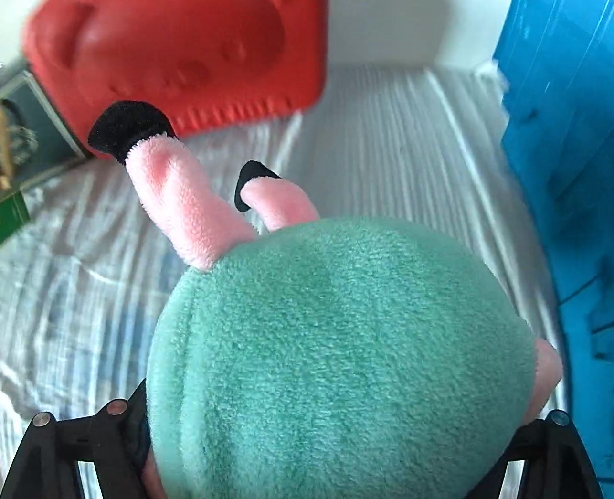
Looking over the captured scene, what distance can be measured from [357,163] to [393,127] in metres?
0.082

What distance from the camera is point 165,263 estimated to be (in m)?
0.258

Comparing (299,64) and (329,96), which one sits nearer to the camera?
(299,64)

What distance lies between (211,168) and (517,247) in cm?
34.9

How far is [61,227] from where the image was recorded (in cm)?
27.6

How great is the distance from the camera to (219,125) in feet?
1.045

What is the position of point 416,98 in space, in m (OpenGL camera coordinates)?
(0.155, 0.217, -0.361)

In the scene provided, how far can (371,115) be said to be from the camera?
34.0cm

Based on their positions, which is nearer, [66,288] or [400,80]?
[66,288]

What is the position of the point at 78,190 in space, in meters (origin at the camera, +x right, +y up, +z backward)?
(-0.301, 0.081, -0.297)

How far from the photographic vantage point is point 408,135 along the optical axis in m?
0.326

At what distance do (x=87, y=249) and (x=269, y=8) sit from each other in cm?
30.6

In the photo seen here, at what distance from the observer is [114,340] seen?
227mm

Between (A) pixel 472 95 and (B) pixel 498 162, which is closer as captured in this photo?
(B) pixel 498 162

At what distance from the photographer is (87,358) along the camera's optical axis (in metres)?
0.218

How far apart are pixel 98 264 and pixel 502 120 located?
57.8 centimetres

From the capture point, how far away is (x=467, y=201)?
288 millimetres
